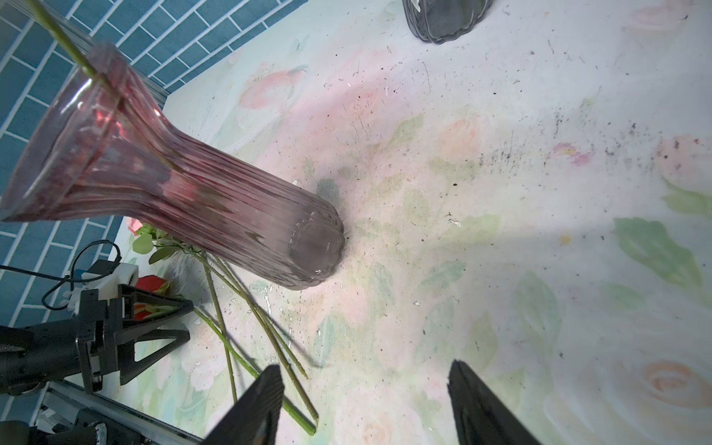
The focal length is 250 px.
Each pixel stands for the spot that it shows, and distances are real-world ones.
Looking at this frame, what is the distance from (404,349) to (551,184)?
0.595 feet

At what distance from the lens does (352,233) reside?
0.287 meters

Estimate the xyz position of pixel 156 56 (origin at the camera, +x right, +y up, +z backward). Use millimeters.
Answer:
(-552, 444, -672)

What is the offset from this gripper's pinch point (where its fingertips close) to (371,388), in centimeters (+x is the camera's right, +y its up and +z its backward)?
(1.0, -8.1, -13.1)

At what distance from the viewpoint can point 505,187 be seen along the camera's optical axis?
224 millimetres

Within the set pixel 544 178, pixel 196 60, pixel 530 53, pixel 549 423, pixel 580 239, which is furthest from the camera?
pixel 196 60

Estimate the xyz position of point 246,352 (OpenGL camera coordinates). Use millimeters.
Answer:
(-142, -137, -307)

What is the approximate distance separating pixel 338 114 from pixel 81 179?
0.930 ft

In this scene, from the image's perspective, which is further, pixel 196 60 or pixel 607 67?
pixel 196 60

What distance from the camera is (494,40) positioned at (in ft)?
0.903

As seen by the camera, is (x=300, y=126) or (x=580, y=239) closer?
(x=580, y=239)

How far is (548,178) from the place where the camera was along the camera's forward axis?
0.211 meters

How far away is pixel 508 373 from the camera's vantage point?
0.604ft

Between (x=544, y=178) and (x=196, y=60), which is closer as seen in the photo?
(x=544, y=178)

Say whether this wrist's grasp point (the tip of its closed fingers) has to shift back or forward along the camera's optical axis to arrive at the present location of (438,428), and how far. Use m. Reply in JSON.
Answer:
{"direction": "forward", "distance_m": 0.099}

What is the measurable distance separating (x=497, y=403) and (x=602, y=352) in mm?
155

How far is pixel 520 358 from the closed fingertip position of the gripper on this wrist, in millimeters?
151

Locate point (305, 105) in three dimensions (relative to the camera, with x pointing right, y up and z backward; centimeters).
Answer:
(-9.2, 19.2, -40.5)

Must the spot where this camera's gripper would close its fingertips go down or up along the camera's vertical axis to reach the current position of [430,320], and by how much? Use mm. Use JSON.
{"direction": "down", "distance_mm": 22}

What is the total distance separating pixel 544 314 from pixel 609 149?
13.3 cm

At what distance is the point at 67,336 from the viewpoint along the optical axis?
0.832 feet

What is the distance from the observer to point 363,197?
0.966ft

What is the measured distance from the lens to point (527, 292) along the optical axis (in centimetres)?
19.4

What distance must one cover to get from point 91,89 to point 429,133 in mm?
265

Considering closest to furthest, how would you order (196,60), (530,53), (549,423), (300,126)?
(549,423) < (530,53) < (300,126) < (196,60)

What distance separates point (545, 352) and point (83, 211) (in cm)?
31.2

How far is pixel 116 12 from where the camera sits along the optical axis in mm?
583
